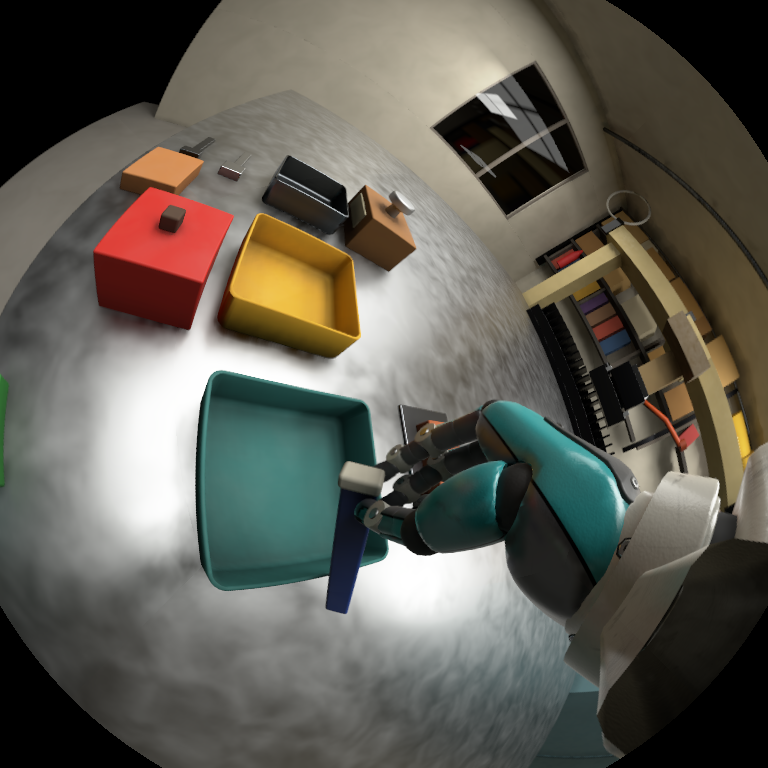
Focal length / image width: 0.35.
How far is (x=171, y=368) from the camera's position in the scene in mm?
155

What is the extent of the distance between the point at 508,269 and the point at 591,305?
1491mm

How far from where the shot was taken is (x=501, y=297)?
130.2 cm

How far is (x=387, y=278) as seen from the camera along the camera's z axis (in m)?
0.44

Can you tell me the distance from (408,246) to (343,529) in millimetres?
421

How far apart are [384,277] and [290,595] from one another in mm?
451

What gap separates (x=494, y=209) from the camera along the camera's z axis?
2729mm

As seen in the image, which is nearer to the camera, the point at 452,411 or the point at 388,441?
the point at 388,441

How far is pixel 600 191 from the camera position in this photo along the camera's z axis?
7.176 feet

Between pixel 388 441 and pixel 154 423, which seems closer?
pixel 154 423

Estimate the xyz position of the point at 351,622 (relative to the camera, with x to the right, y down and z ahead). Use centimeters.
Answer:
(-2.8, 20.4, 16.3)

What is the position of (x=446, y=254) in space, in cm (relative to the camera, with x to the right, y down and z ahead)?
(21.5, -44.6, 83.0)

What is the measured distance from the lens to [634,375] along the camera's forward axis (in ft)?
4.26

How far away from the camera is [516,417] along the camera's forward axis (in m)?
0.07

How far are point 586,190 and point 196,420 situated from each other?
14.784 ft

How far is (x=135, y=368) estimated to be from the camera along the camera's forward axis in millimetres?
133

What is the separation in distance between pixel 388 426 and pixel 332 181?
0.43 metres

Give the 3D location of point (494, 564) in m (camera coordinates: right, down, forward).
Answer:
(0.176, 0.287, 0.333)

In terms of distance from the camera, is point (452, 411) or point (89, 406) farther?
point (452, 411)

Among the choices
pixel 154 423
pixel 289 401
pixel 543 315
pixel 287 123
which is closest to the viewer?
pixel 154 423

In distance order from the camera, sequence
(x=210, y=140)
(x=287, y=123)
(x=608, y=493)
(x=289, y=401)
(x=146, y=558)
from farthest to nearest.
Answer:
(x=287, y=123) → (x=210, y=140) → (x=289, y=401) → (x=146, y=558) → (x=608, y=493)

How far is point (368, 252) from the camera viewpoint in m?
0.41

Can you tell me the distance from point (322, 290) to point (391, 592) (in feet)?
1.12
